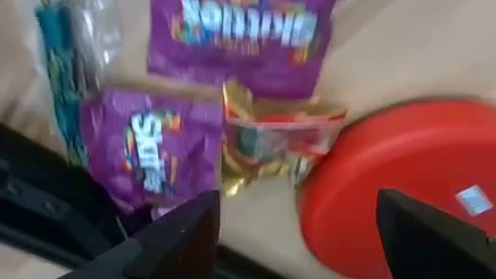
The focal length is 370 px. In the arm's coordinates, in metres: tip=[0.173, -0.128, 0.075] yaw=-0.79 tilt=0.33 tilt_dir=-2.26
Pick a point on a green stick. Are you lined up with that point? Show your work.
Green stick: pixel (57, 49)
Where the gripper would land: (285, 73)
Offset right in the picture ≈ -0.102 m
Offset up in the picture ≈ 0.014 m
Picture right, in the arm's axes = (cos(yaw), sin(yaw)) = (cos(-0.79), sin(-0.79)) = (0.704, -0.710)
Picture up, in the arm's axes = (-sin(yaw), cos(yaw)) = (0.710, 0.704)
Move = offset right * picture right + offset up * picture up = -0.102 * (0.704, -0.710) + 0.014 * (0.710, 0.704) = (-0.062, 0.082) m
Target = tip + move = (0.173, -0.128) + (-0.062, 0.082) = (0.111, -0.046) m
Distance to move = sqrt((-0.062)^2 + 0.082^2) = 0.103 m
Lined up (within 0.02 m)? 0.103 >= 0.02, so no
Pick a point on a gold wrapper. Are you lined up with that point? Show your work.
Gold wrapper: pixel (273, 140)
Where the gripper would land: (285, 73)
Offset right in the picture ≈ -0.006 m
Offset up in the picture ≈ -0.026 m
Picture right, in the arm's axes = (cos(yaw), sin(yaw)) = (cos(-0.79), sin(-0.79)) = (0.704, -0.710)
Picture up, in the arm's axes = (-sin(yaw), cos(yaw)) = (0.710, 0.704)
Move = offset right * picture right + offset up * picture up = -0.006 * (0.704, -0.710) + (-0.026) * (0.710, 0.704) = (-0.023, -0.014) m
Target = tip + move = (0.173, -0.128) + (-0.023, -0.014) = (0.150, -0.142) m
Distance to move = sqrt((-0.023)^2 + (-0.014)^2) = 0.027 m
Lined up (within 0.02 m)? 0.027 >= 0.02, so no
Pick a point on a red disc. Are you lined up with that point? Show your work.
Red disc: pixel (421, 186)
Where the gripper would land: (285, 73)
Offset right in the picture ≈ 0.072 m
Offset up in the picture ≈ -0.057 m
Picture right, in the arm's axes = (cos(yaw), sin(yaw)) = (cos(-0.79), sin(-0.79)) = (0.704, -0.710)
Picture up, in the arm's axes = (-sin(yaw), cos(yaw)) = (0.710, 0.704)
Move = offset right * picture right + offset up * picture up = 0.072 * (0.704, -0.710) + (-0.057) * (0.710, 0.704) = (0.010, -0.091) m
Target = tip + move = (0.173, -0.128) + (0.010, -0.091) = (0.183, -0.219) m
Distance to move = sqrt(0.010^2 + (-0.091)^2) = 0.092 m
Lined up (within 0.02 m)? 0.092 >= 0.02, so no
